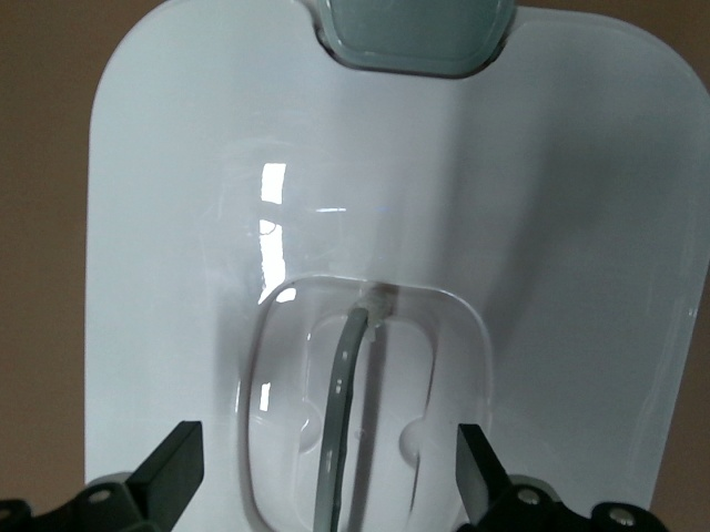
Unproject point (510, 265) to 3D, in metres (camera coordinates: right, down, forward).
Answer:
(0.060, -0.002, 0.168)

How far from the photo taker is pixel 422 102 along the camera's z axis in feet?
0.530

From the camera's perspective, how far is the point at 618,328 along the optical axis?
0.554ft

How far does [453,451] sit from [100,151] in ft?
0.638

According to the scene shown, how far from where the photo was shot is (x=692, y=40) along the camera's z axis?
155mm

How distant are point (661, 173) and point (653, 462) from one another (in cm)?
11.7

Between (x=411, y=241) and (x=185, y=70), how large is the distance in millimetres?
111

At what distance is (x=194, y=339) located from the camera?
0.609 ft

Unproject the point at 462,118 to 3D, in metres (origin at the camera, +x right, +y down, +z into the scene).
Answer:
(0.039, -0.058, 0.161)

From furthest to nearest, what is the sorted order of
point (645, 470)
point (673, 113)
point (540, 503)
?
point (645, 470), point (673, 113), point (540, 503)

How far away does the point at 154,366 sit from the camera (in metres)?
0.189

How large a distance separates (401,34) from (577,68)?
0.215ft

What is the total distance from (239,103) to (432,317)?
11.5cm

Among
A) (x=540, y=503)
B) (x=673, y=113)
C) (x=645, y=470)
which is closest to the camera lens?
(x=540, y=503)

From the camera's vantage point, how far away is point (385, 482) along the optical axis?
18.6 cm

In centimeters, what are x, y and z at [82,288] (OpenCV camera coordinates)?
(-15.0, 1.0, 23.2)

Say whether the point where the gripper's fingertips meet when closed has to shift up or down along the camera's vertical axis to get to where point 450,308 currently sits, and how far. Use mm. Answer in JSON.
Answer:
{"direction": "up", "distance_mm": 47}

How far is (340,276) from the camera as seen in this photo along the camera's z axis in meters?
0.176

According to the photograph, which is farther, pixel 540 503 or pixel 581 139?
pixel 581 139

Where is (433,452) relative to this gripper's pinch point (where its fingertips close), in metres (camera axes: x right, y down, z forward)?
(0.042, 0.015, 0.018)

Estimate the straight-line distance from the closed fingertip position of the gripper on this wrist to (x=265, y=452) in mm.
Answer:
47

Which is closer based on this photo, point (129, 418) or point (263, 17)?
point (263, 17)

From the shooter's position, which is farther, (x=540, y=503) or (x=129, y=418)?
(x=129, y=418)

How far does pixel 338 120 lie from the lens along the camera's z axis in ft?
0.543

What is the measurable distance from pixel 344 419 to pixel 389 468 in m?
0.032

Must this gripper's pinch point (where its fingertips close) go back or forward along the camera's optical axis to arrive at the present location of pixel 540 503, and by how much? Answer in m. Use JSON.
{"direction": "back", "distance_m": 0.064}

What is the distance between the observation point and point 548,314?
17.0cm
